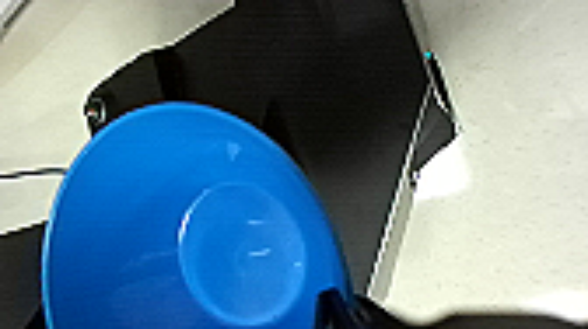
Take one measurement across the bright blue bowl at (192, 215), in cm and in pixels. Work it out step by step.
True size ≈ 12.9 cm
Endpoints: (54, 215), (323, 215)
Size in the image = 323 - 54 = 269 px
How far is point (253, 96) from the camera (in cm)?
52.4
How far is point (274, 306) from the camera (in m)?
0.17
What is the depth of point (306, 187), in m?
0.15
